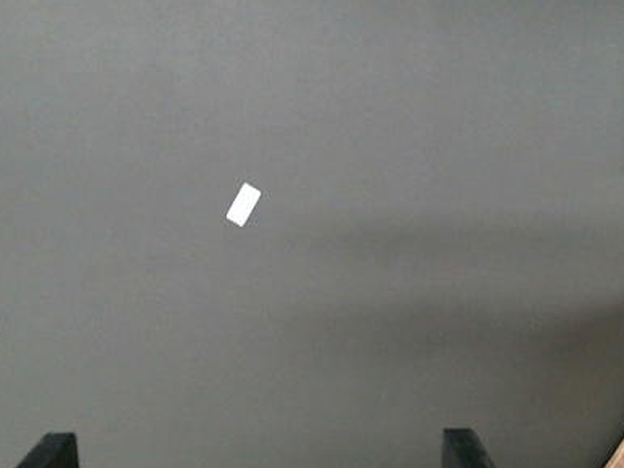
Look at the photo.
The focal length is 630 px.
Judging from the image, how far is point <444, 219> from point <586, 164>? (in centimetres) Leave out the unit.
13.3
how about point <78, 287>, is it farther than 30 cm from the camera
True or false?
true
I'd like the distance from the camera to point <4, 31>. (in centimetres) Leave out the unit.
51.8
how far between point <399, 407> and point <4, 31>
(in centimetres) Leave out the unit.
49.9
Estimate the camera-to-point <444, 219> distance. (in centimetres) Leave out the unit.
57.1
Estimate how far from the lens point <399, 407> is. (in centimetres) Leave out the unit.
62.3
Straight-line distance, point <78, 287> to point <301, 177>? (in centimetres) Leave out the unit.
23.4
